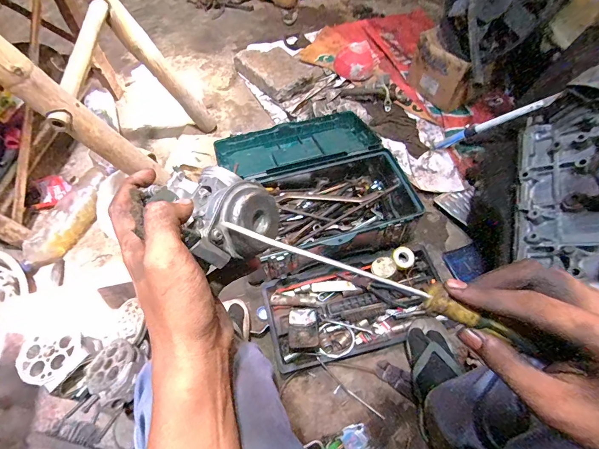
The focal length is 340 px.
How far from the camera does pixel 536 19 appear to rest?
0.88 meters

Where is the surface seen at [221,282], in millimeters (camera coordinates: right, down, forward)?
(-68, 51, 298)

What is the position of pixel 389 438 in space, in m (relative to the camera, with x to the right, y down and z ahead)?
(0.184, 0.439, 0.695)

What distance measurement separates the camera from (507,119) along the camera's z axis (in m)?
0.97

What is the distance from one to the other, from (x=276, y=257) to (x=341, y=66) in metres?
0.80

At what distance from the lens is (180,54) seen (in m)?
1.30

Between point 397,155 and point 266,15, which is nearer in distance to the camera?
point 397,155

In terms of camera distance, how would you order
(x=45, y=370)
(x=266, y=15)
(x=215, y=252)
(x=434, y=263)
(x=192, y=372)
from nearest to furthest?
(x=192, y=372), (x=215, y=252), (x=45, y=370), (x=434, y=263), (x=266, y=15)

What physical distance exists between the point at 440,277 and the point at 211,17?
134.0cm

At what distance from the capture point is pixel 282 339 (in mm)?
774

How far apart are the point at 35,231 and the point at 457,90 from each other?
4.157 feet

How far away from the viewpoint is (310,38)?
1334mm

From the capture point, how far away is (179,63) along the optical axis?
1.28 metres

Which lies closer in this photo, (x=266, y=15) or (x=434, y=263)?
(x=434, y=263)

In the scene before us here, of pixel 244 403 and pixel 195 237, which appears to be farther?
pixel 244 403

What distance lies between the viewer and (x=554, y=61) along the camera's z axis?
0.92 metres

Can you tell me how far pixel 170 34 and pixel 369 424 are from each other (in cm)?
153.1

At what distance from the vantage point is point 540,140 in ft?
2.42

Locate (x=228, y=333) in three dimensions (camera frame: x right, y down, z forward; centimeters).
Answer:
(-5.2, 8.0, 24.8)

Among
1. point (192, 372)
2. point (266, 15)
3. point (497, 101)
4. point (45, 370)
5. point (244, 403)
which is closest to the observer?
point (192, 372)

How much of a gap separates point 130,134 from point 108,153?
469 mm

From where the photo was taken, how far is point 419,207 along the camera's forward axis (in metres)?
0.81

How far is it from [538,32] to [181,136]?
3.498 ft
